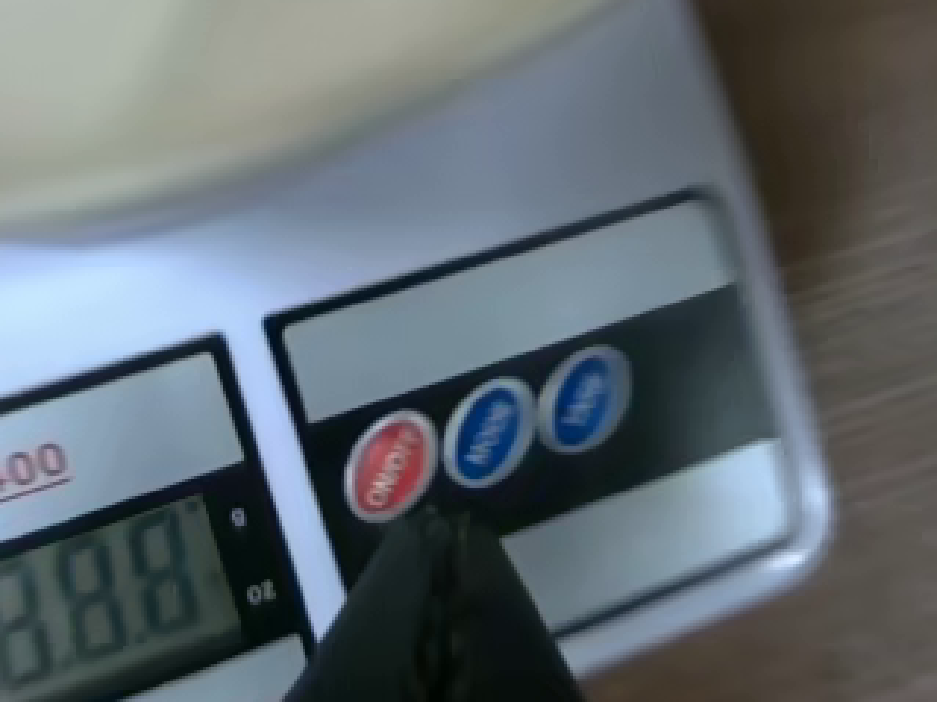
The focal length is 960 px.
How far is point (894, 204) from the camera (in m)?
0.169
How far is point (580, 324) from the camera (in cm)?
13.5
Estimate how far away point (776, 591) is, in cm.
15.5
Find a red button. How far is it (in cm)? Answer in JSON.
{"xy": [392, 471], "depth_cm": 12.9}
